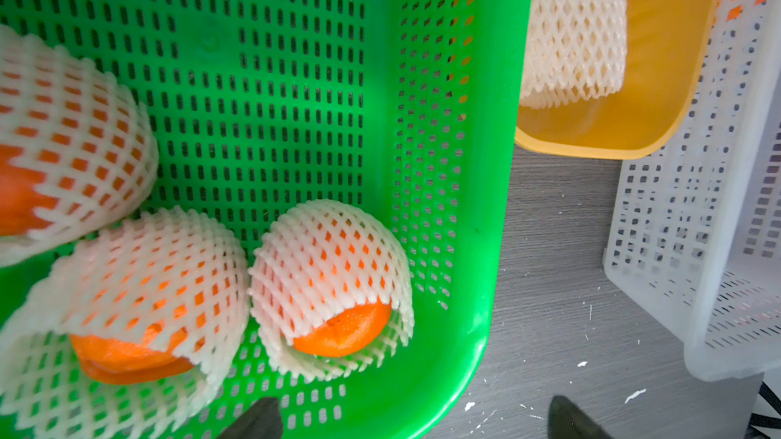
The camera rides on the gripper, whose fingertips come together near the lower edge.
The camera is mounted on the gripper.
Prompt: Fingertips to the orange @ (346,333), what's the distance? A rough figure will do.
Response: Roughly 6 cm

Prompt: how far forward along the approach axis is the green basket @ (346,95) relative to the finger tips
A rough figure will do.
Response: Roughly 14 cm

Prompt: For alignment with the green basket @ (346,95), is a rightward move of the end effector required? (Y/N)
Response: N

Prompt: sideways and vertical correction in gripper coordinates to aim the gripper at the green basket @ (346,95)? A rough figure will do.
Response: Left: 4 cm, then up: 8 cm

